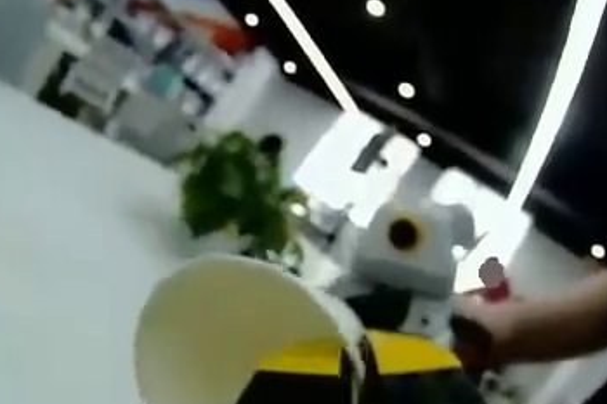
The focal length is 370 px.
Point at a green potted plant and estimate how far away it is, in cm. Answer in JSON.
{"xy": [236, 193], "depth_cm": 74.0}
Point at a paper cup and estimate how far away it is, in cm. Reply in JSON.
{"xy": [234, 338], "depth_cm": 11.9}
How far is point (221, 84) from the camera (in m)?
5.946
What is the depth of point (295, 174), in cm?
613.4
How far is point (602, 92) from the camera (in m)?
2.491
